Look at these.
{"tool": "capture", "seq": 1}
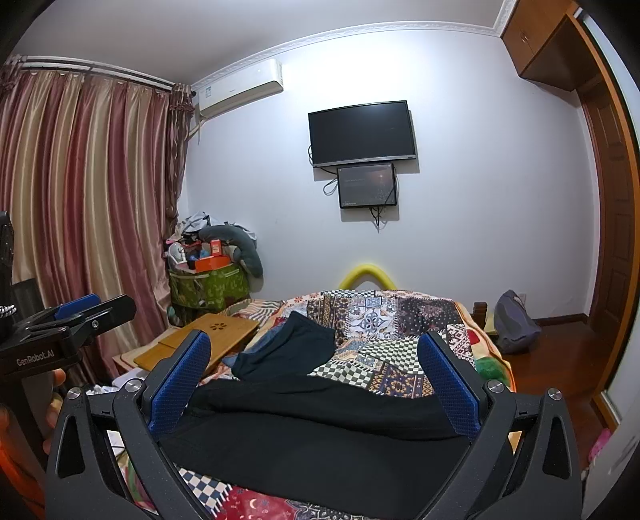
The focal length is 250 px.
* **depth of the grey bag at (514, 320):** 1.190 m.
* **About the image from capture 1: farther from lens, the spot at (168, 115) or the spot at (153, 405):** The spot at (168, 115).
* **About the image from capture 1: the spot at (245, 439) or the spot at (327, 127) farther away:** The spot at (327, 127).
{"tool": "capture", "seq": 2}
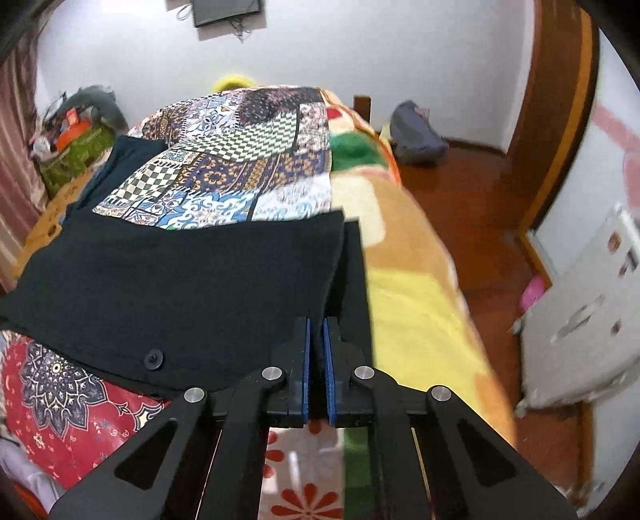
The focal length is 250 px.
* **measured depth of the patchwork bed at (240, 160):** 0.453 m.
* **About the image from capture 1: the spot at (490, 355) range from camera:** 0.516 m.
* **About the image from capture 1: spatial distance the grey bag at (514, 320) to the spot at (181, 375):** 1.786 m.
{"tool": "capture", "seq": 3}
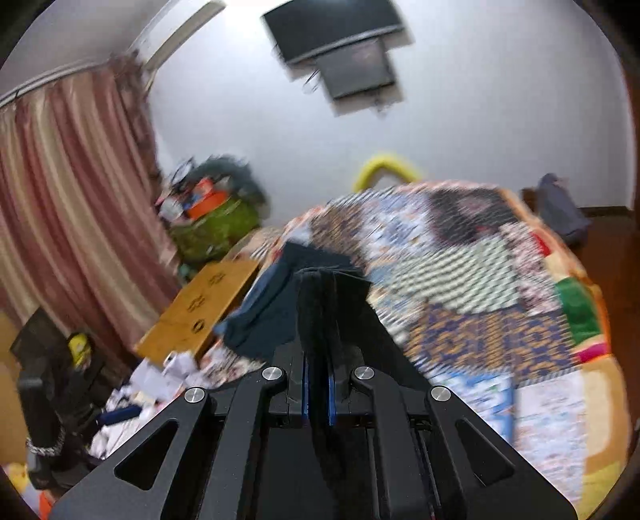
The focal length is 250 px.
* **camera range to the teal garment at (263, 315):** 0.543 m.
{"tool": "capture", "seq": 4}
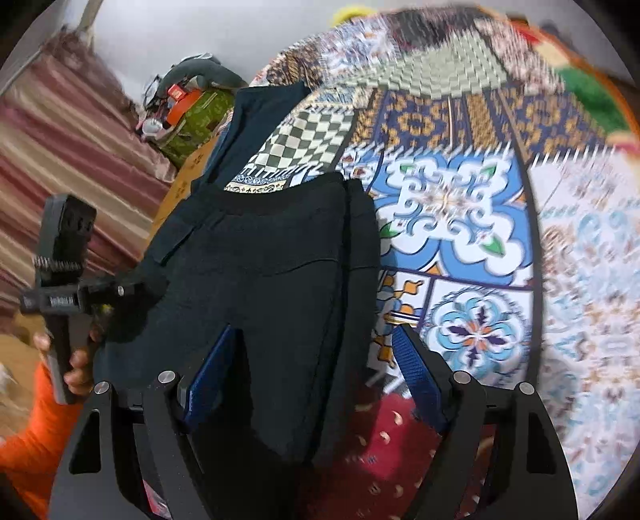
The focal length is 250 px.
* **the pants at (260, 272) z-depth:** 0.145 m.
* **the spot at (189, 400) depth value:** 0.063 m.
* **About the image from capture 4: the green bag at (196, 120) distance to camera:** 1.218 m.
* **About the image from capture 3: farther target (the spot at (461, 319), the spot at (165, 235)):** The spot at (165, 235).
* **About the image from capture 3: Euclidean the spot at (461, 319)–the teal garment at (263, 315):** 0.407 m.
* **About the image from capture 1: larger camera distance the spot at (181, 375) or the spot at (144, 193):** The spot at (144, 193).
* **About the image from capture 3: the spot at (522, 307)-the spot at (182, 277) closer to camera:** The spot at (522, 307).
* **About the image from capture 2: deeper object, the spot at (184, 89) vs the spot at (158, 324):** The spot at (184, 89).
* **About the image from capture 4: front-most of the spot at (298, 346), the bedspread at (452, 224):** The spot at (298, 346).
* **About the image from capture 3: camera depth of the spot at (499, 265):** 0.395 m.
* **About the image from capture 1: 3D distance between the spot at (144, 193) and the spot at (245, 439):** 2.035 m.
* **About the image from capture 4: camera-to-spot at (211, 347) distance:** 0.092 m.
